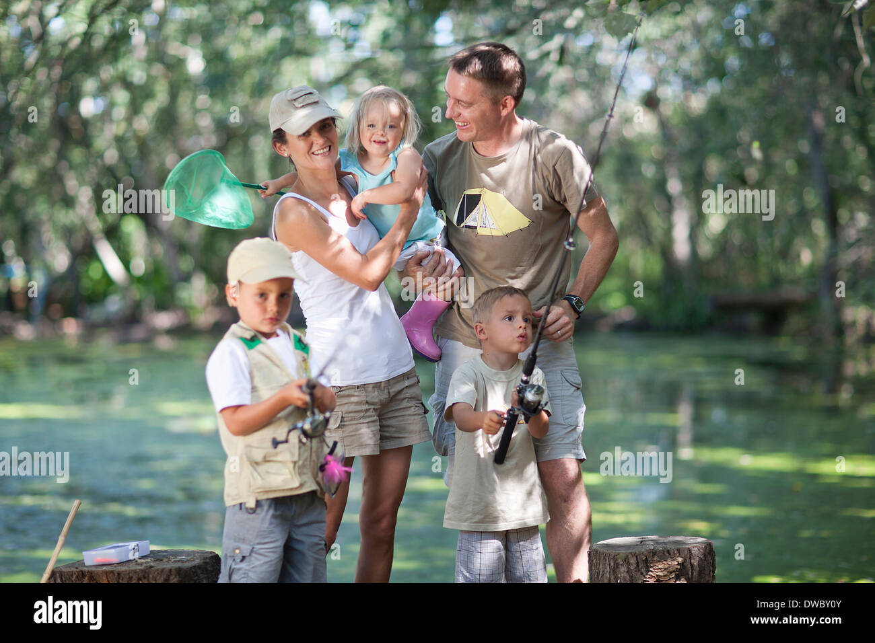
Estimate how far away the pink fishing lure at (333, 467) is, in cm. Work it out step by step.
Edge pixels: (319, 468), (351, 468)
True span ≈ 9.2 cm
Apparent span = 351 − 319 = 32 px
Focal length ≈ 1020 px
Depth = focal length × true span / apparent span = 1020 × 9.2 / 32 = 293.2 cm
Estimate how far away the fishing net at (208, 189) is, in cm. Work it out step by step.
Edge pixels: (164, 196), (249, 196)
True span ≈ 27.1 cm
Apparent span = 249 − 164 = 85 px
Depth = focal length × true span / apparent span = 1020 × 27.1 / 85 = 325.2 cm
